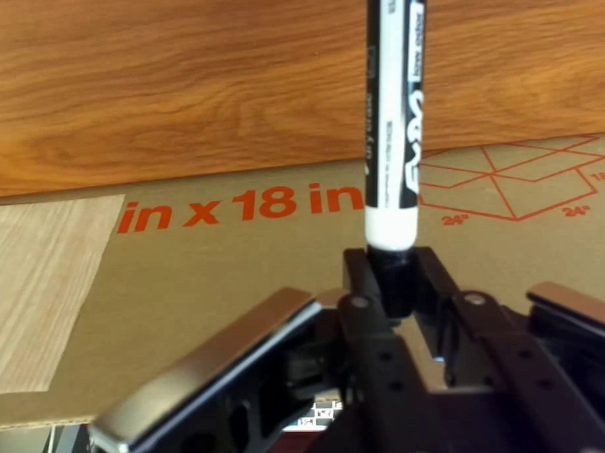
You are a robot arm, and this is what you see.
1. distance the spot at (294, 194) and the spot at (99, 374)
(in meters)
0.151
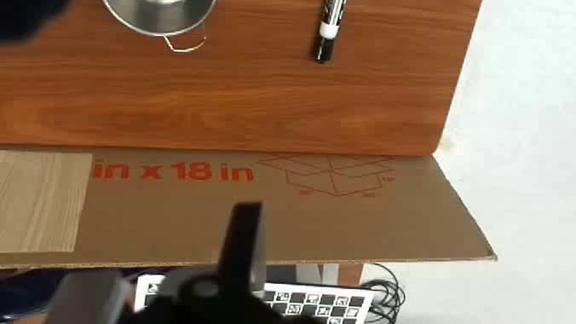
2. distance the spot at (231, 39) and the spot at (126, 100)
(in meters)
0.119
